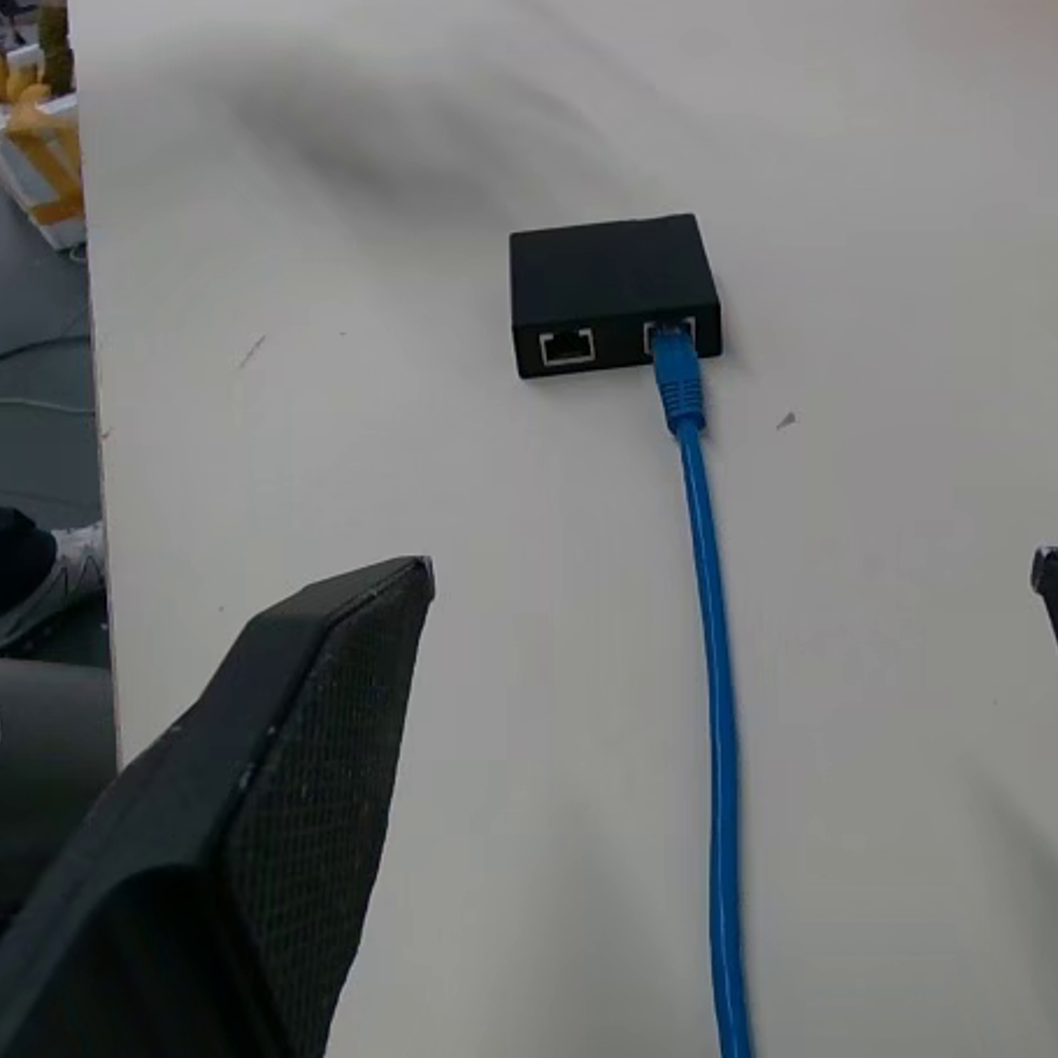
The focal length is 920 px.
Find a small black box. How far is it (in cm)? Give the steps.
Location: (591, 284)
Edge pixels: (512, 307), (713, 282)
Apparent span = √((713 - 512)² + (307 - 282)²) = 203 px
Actual span ≈ 5.3 cm
Distance from the camera = focal length · actual span / apparent span = 920 · 5.3 / 203 = 24.0 cm
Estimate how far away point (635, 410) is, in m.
0.24
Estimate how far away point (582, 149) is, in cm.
33.6
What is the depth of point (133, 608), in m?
0.21
